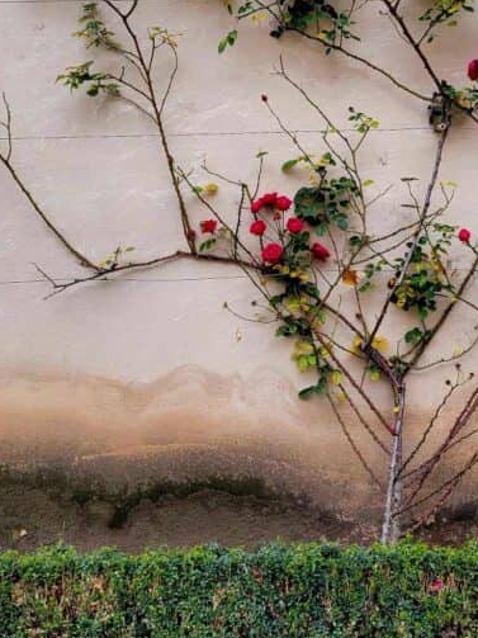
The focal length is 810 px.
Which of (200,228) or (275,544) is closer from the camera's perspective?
(275,544)

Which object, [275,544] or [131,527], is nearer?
[275,544]

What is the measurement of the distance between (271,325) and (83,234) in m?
0.90

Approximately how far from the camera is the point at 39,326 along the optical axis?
360 cm

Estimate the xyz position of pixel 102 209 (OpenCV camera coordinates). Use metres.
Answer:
(-0.58, -0.47, 3.52)

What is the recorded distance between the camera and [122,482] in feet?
12.0

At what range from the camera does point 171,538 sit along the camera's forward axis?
3635mm

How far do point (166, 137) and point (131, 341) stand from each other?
2.92 feet

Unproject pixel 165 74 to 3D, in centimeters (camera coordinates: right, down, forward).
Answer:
(-32, -105, 342)

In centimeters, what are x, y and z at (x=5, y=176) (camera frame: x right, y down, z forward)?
(-99, -61, 353)

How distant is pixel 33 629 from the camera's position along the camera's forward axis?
2672 millimetres

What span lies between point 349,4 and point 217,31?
1.91 ft

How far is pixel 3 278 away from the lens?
3.58 m

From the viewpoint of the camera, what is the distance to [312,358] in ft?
11.4

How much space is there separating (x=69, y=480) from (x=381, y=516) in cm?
134

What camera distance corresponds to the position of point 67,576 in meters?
2.70

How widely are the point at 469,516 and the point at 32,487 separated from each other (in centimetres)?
187

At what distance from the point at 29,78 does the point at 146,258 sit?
0.92 meters

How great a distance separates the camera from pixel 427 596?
8.38ft

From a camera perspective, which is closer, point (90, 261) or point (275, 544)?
point (275, 544)

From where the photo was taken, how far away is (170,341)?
3566 millimetres
